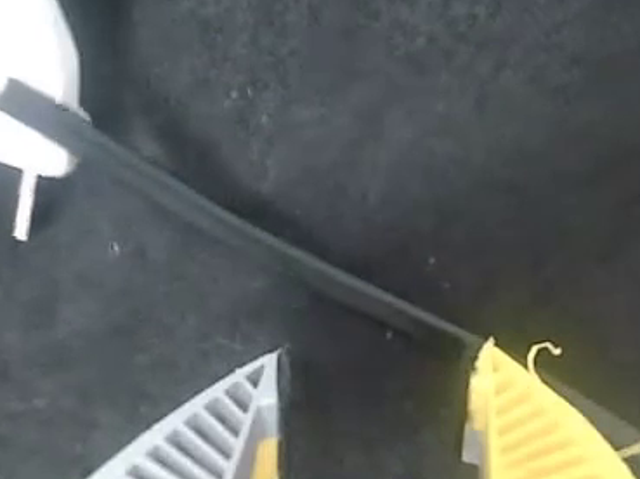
Prompt: How far is the surface at (179,11) from the surface at (30,25)? Use cm.
Response: The surface at (179,11) and the surface at (30,25) are 2.2 cm apart.

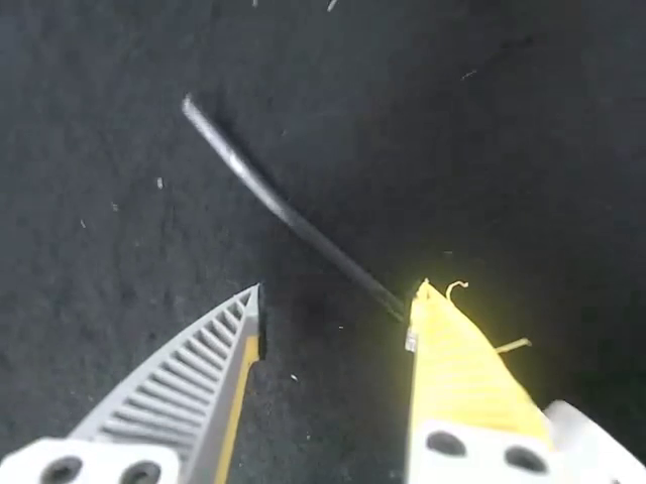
Prompt: How far is the surface at (30,345) from the surface at (162,142)? Use cm.
Response: The surface at (30,345) and the surface at (162,142) are 7.3 cm apart.

